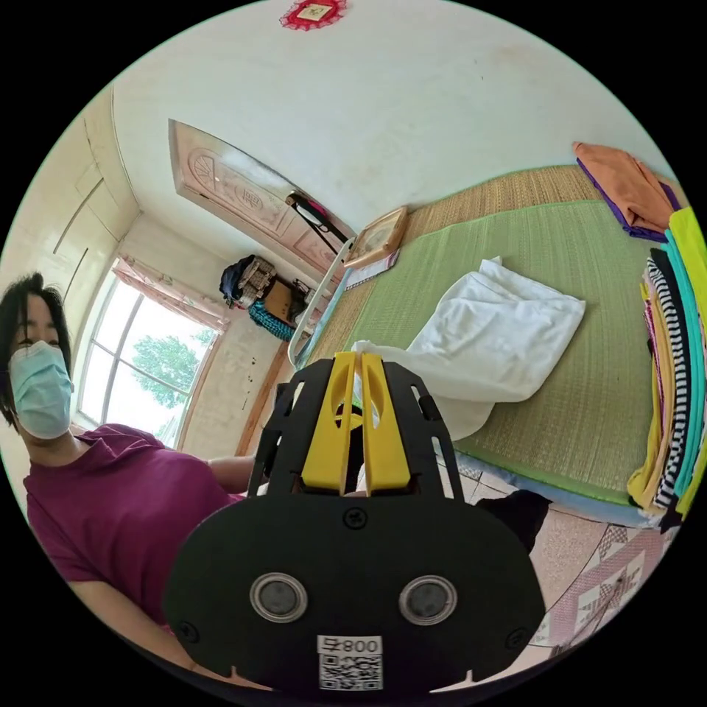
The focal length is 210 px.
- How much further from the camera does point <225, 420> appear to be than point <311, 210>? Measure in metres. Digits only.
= 1.62
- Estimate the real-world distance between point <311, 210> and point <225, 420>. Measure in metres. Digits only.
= 2.99
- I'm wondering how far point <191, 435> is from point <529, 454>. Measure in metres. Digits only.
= 3.63
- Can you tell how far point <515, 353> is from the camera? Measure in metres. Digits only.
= 0.32
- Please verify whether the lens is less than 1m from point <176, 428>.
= nope
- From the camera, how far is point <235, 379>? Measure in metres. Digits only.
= 2.73
